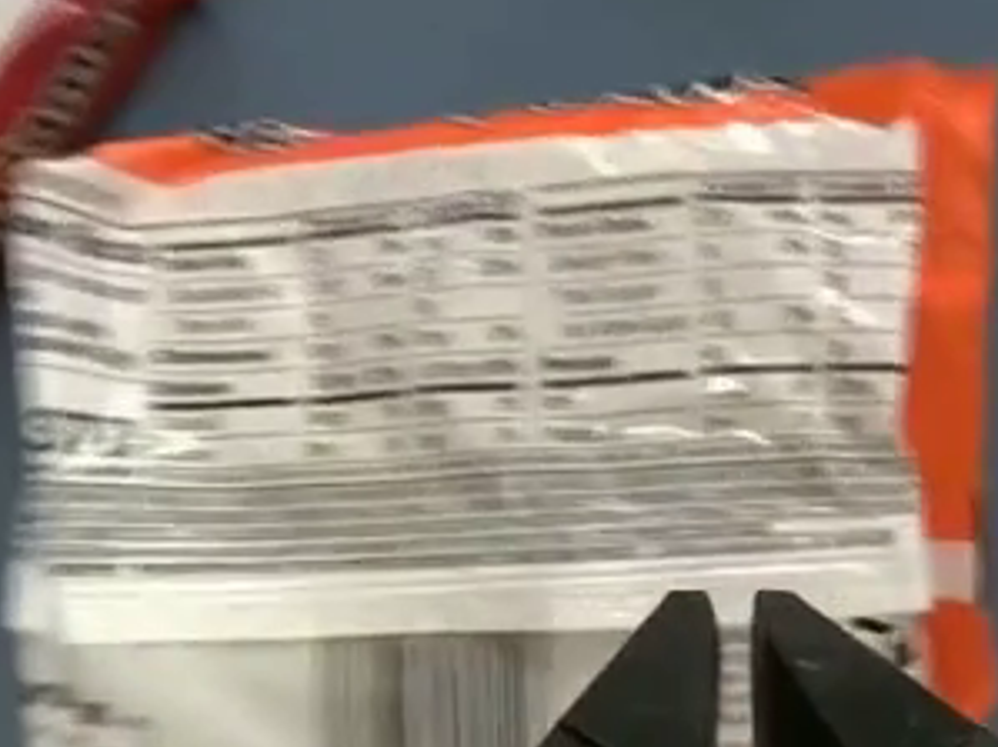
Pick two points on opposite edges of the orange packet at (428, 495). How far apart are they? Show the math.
Physical size ≈ 11.9 cm
Opposite edges: (20, 498), (978, 492)
Apparent size = sqrt((978 - 20)^2 + (498 - 492)^2) = 958 px
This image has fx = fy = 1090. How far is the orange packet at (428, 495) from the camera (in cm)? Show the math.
Distance from the camera = focal length * physical size / apparent size = 1090 * 11.9 / 958 = 13.5 cm
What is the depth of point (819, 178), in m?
0.132
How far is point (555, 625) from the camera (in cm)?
13.1
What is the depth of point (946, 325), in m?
0.132
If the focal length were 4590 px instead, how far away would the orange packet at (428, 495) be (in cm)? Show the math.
Distance from the camera = focal length * physical size / apparent size = 4590 * 11.9 / 958 = 57.0 cm
